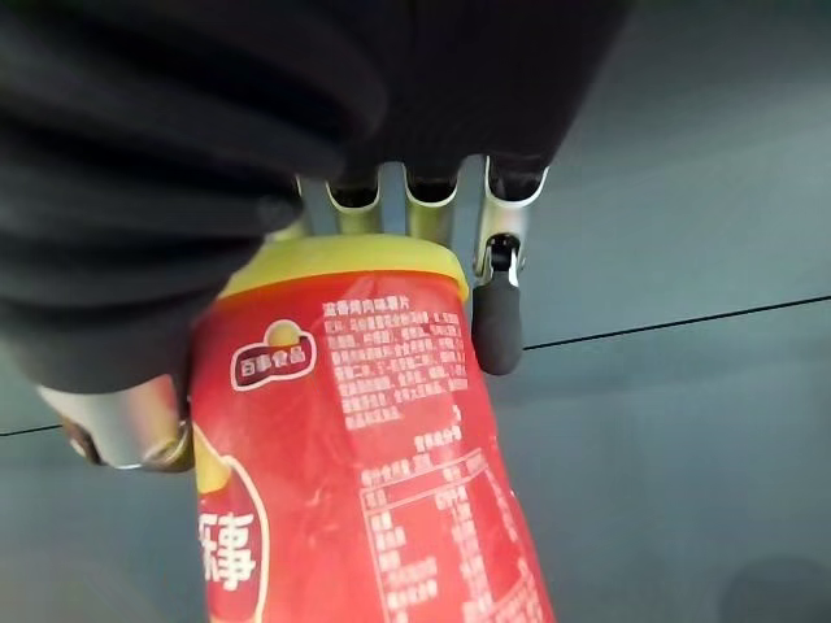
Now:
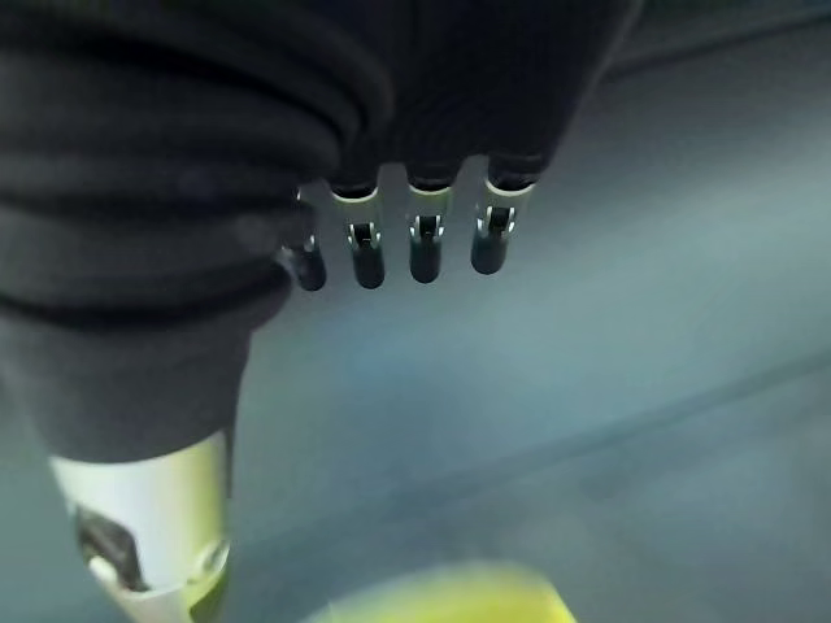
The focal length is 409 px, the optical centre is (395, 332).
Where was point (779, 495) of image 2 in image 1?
[774, 421]
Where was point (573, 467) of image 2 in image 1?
[558, 357]
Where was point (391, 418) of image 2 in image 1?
hidden
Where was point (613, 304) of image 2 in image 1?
[644, 207]
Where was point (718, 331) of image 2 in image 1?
[754, 250]
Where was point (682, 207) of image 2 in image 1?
[750, 114]
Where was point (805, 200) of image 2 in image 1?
out of view
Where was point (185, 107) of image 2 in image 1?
on the gripper
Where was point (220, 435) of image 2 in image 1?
on the gripper
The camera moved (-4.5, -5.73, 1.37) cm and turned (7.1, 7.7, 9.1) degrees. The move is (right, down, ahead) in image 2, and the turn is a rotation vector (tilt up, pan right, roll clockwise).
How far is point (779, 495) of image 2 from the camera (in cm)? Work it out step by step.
In image 1: (774, 421)
Lens distortion: small
Without the rotation = (774, 421) rotated by (-7.1, -7.7, -9.1) degrees = (702, 410)
Shift in y = 410 - 495 = -85 px
Pixels from centre = 410 - 332 = 78 px
Depth = (focal length * move down - pixels from centre * move ahead) / shift = (409 * (-5.73) - 78 * 1.37) / (-85) = (-2343.57 - 106.86) / (-85) = -2450.43 / (-85) = 28.8 cm
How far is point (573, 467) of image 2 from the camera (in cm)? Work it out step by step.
In image 1: (558, 357)
Lens distortion: small
Without the rotation = (558, 357) rotated by (-7.1, -7.7, -9.1) degrees = (505, 385)
Shift in y = 385 - 467 = -82 px
Pixels from centre = 385 - 332 = 53 px
Depth = (focal length * move down - pixels from centre * move ahead) / shift = (409 * (-5.73) - 53 * 1.37) / (-82) = (-2343.57 - 72.61) / (-82) = -2416.18 / (-82) = 29.5 cm
